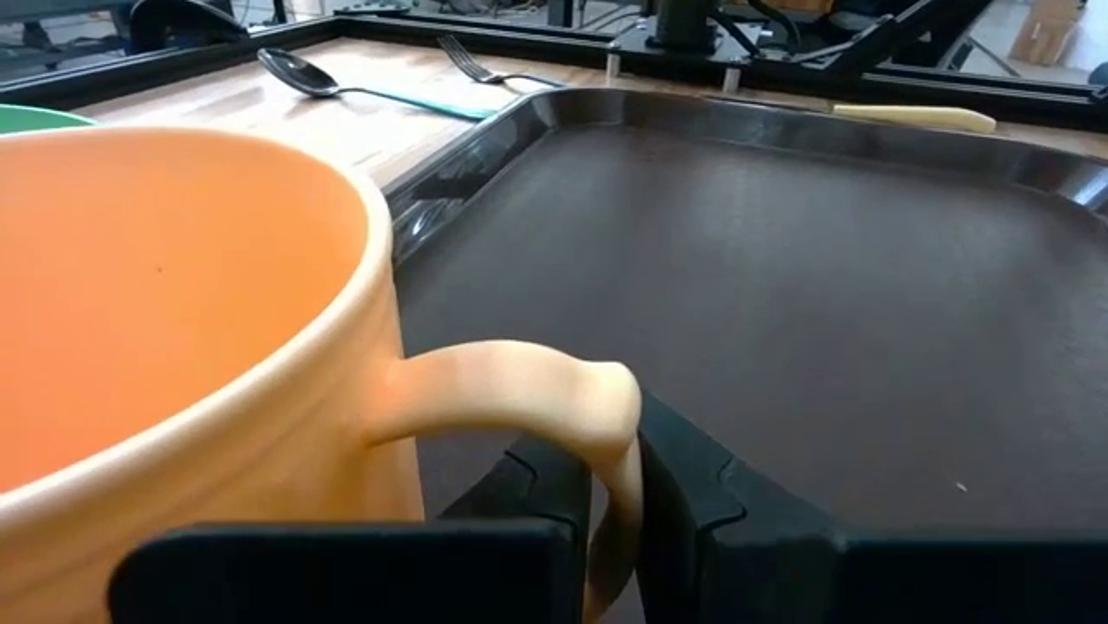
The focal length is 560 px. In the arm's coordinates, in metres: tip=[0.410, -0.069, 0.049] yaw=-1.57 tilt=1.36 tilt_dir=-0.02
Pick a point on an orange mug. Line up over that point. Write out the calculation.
Orange mug: pixel (217, 399)
Spot straight below the gripper: (585, 558)
Gap right in the picture ~ -0.043 m
Gap up in the picture ~ -0.045 m, ignoring height (the point only appears above the landing spot because of the viewpoint)
Picture right, in the arm's axes = (cos(yaw), sin(yaw)) = (cos(-1.57), sin(-1.57)) = (0.001, -1.000)
Picture up, in the arm's axes = (-sin(yaw), cos(yaw)) = (1.000, 0.001)
Move = gap right * picture right + gap up * picture up = -0.043 * (0.001, -1.000) + (-0.045) * (1.000, 0.001) = (-0.045, 0.043) m
Target = tip + move = (0.410, -0.069) + (-0.045, 0.043) = (0.365, -0.026) m
Length of the move = sqrt((-0.045)**2 + 0.043**2) = 0.062 m
Lined up already (within 0.02 m)? 0.062 >= 0.02, so no
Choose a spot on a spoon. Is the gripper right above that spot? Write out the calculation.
Spoon: pixel (286, 66)
Spot straight below the gripper: (585, 558)
Gap right in the picture ~ -0.217 m
Gap up in the picture ~ 0.372 m
Picture right, in the arm's axes = (cos(yaw), sin(yaw)) = (cos(-1.57), sin(-1.57)) = (0.001, -1.000)
Picture up, in the arm's axes = (-sin(yaw), cos(yaw)) = (1.000, 0.001)
Move = gap right * picture right + gap up * picture up = -0.217 * (0.001, -1.000) + 0.372 * (1.000, 0.001) = (0.372, 0.217) m
Target = tip + move = (0.410, -0.069) + (0.372, 0.217) = (0.782, 0.148) m
Length of the move = sqrt(0.372**2 + 0.217**2) = 0.431 m
Lined up (within 0.02 m)? 0.431 >= 0.02, so no
